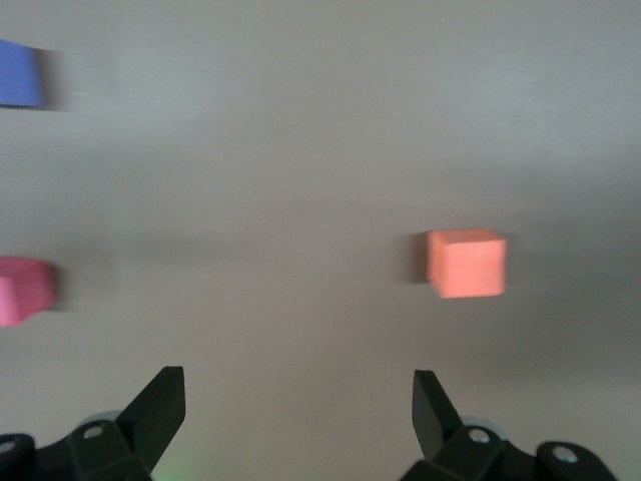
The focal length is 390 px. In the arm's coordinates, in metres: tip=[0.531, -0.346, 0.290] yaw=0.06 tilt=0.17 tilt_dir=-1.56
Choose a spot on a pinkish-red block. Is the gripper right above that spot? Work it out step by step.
Pinkish-red block: at (27, 290)
Going straight down, the gripper lands at: (316, 233)
Error right in the picture ≈ -0.336 m
Error up in the picture ≈ -0.054 m
Picture right, in the arm's axes = (cos(yaw), sin(yaw)) = (cos(0.06), sin(0.06)) = (0.998, 0.060)
Picture up, in the arm's axes = (-sin(yaw), cos(yaw)) = (-0.060, 0.998)
Move = error right · picture right + error up · picture up = -0.336 · (0.998, 0.060) + (-0.054) · (-0.060, 0.998) = (-0.332, -0.074) m
Target = tip + move = (0.531, -0.346) + (-0.332, -0.074) = (0.199, -0.420) m
Distance to move = √((-0.332)² + (-0.074)²) = 0.340 m
Lined up (within 0.02 m)? 0.340 ≥ 0.02, so no
